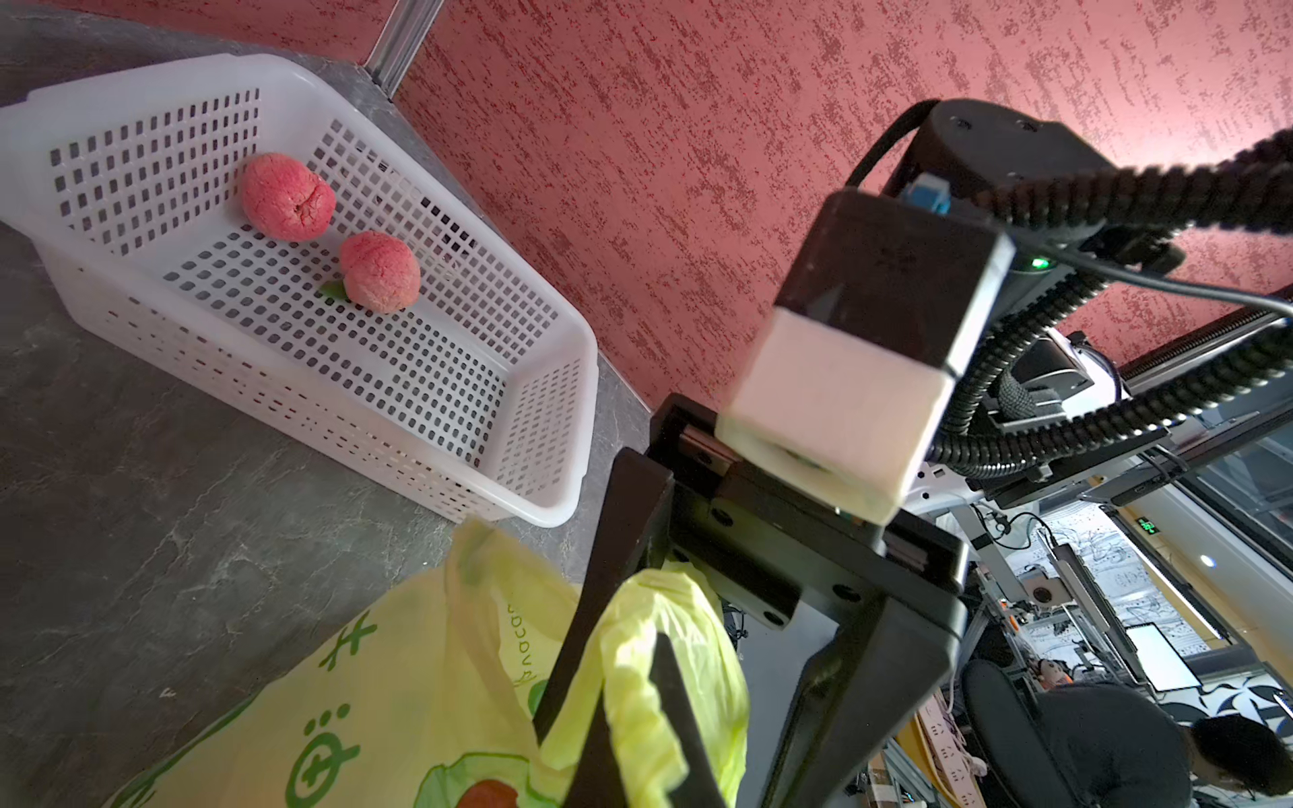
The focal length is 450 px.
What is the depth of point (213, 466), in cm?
28.5
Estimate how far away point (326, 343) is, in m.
0.38
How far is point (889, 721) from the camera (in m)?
0.11
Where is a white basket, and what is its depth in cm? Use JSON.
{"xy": [446, 396], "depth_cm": 44.6}
